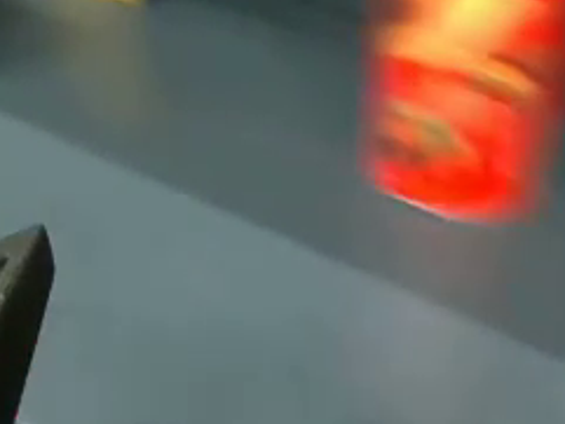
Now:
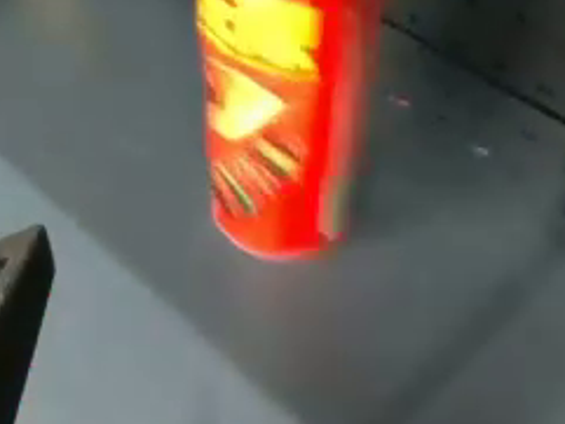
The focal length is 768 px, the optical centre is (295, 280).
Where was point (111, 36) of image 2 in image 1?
[190, 54]
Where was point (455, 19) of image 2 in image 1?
out of view
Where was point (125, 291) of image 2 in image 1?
[303, 265]
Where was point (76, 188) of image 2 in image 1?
[206, 182]
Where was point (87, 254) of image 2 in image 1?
[245, 237]
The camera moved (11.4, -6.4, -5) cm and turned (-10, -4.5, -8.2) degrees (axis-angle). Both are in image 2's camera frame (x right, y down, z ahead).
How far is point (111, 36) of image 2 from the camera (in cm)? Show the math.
In image 1: (190, 54)
Lens distortion: small
Corrected for the turn = (190, 54) rotated by (10, 4.5, 8.2) degrees = (291, -108)
Parallax in x = 291 - 111 = 180 px
Pixels from centre = 291 - 295 = -4 px
Depth = (focal length * move right - pixels from centre * move ahead) / parallax = (768 * 11.4 - (-4) * (-5)) / 180 = (8755.2 - 20) / 180 = 8735.2 / 180 = 48.5 cm
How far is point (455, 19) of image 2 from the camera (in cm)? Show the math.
In image 1: out of view, so can't triangulate
Estimated depth ~ 36.2 cm
